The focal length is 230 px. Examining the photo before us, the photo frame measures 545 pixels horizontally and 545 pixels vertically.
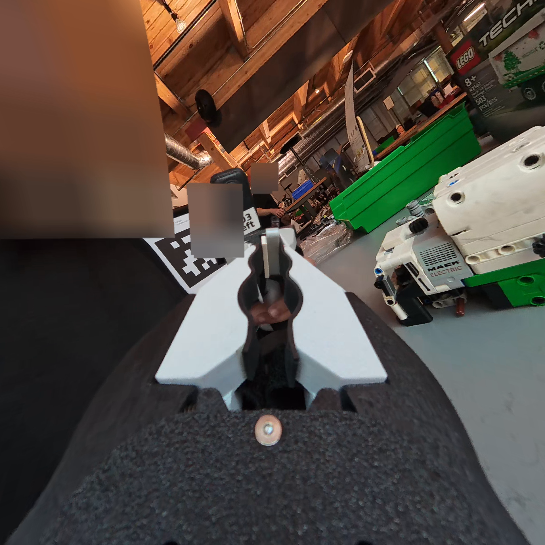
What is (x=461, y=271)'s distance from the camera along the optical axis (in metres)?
0.154

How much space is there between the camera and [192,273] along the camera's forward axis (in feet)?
2.083

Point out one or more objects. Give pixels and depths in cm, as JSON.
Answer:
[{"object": "green bin", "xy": [407, 176], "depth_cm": 47.7}]

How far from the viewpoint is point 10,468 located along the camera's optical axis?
0.170 m

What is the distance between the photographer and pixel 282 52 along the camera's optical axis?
11.403 feet

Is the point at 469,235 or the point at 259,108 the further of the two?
the point at 259,108

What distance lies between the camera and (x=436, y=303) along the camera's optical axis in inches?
7.61

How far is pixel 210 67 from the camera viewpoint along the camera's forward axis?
3.496 meters

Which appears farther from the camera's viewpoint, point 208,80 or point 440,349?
point 208,80

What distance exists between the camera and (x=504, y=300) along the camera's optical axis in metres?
0.149

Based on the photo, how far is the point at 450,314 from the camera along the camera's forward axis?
0.180 metres

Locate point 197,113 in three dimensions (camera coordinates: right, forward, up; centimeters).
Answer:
(-120.6, 370.0, 257.9)

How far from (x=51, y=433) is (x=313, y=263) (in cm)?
51.5

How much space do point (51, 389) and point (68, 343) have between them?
0.044 meters

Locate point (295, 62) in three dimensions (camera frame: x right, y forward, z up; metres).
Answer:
(0.360, 3.517, 3.233)

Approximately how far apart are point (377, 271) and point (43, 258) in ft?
1.191

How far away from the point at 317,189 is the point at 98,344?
3.078m

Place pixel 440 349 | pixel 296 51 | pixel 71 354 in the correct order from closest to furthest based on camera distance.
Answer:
pixel 440 349
pixel 71 354
pixel 296 51
